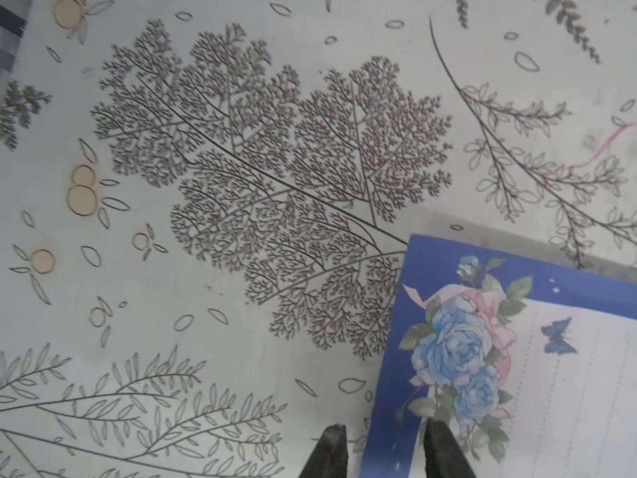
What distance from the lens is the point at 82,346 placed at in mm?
141

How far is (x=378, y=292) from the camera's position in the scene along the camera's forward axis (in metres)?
0.113

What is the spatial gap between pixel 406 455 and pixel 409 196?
0.274ft

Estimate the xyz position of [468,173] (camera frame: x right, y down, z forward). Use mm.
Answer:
(52, -21, 107)

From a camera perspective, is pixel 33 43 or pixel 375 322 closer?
pixel 375 322

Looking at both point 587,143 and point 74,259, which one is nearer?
point 587,143

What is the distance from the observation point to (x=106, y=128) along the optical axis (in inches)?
5.63

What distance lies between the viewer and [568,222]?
3.82 inches

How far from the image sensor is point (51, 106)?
150 mm

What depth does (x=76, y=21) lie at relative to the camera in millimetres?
149

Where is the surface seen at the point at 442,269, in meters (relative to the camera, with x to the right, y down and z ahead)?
(0.043, 0.010, 0.108)

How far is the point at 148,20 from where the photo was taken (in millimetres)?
141

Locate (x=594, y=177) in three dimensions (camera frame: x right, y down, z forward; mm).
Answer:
(92, -19, 96)

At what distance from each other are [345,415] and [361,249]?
2.16 inches

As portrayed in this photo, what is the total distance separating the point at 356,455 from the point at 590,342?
87 millimetres

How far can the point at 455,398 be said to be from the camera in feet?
0.343

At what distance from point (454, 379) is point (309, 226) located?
70mm

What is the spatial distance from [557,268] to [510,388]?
41 mm

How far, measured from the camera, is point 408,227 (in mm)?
112

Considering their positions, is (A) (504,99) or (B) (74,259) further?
(B) (74,259)

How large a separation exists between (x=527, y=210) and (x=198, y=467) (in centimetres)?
14.4
